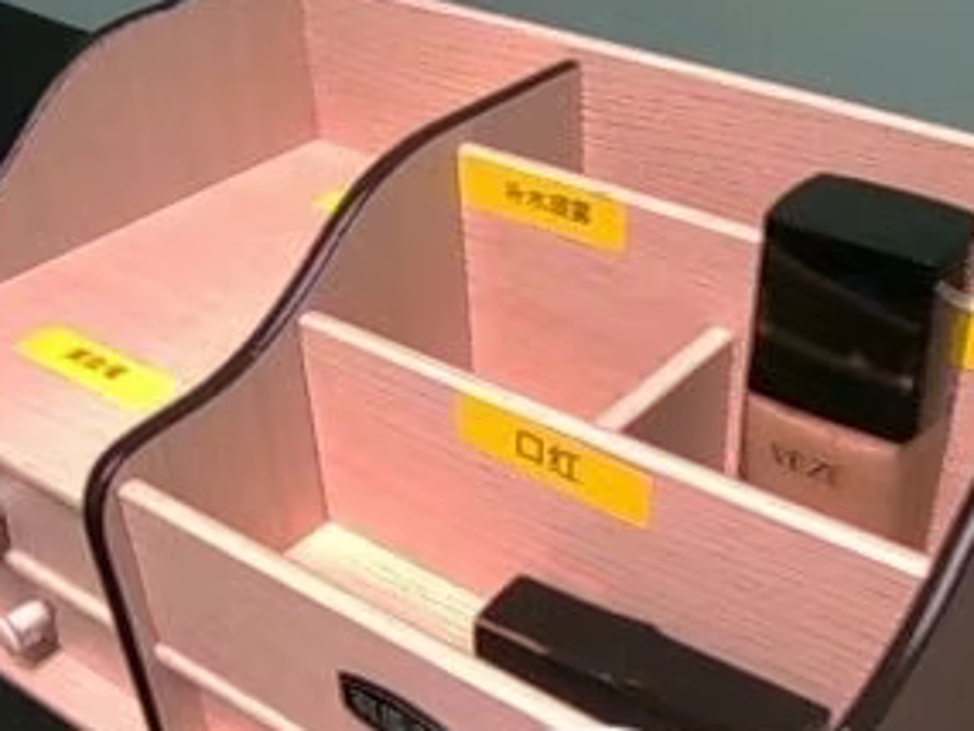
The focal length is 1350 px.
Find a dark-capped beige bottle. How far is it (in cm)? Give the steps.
Pixel: (866, 268)
Edges: (753, 340), (949, 372)
Apparent size = sqrt((949 - 753)^2 + (372 - 340)^2) = 199 px
True size: about 3.9 cm
Distance = focal length * true size / apparent size = 1350 * 3.9 / 199 = 26.5 cm
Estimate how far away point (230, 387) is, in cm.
30.0
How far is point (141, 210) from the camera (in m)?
0.40
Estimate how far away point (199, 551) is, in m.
0.28
